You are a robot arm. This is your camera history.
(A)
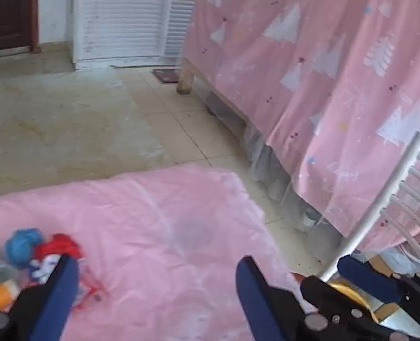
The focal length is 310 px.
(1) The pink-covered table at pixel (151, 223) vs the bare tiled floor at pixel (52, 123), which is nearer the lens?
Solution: The pink-covered table.
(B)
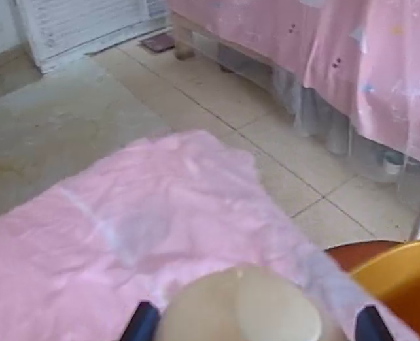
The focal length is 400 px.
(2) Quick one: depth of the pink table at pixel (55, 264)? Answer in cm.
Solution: 26 centimetres.
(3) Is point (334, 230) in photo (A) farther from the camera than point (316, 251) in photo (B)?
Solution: Yes.
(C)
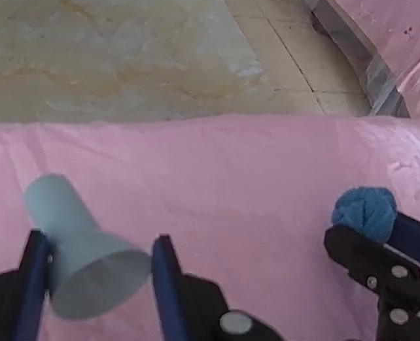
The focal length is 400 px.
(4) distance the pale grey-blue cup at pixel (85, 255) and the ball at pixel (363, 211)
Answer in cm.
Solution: 14 centimetres.
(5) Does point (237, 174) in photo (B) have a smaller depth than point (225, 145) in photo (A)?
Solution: Yes.
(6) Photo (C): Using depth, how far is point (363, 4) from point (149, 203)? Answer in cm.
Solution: 163 centimetres.
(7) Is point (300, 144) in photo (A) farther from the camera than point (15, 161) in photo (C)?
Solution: Yes.
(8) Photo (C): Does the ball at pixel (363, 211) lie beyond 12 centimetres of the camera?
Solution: Yes.
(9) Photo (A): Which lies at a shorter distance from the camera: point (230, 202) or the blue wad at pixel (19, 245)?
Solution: The blue wad at pixel (19, 245).
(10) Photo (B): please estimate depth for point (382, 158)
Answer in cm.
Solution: 125 centimetres.
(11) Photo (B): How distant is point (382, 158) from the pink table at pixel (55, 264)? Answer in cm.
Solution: 120 centimetres.
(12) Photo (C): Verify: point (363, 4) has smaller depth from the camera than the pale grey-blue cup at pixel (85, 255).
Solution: No.
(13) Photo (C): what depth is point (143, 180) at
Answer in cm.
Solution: 20 centimetres.
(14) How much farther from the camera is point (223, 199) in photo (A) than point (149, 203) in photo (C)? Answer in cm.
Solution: 15 centimetres.
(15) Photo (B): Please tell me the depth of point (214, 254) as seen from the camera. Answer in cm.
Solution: 25 centimetres.
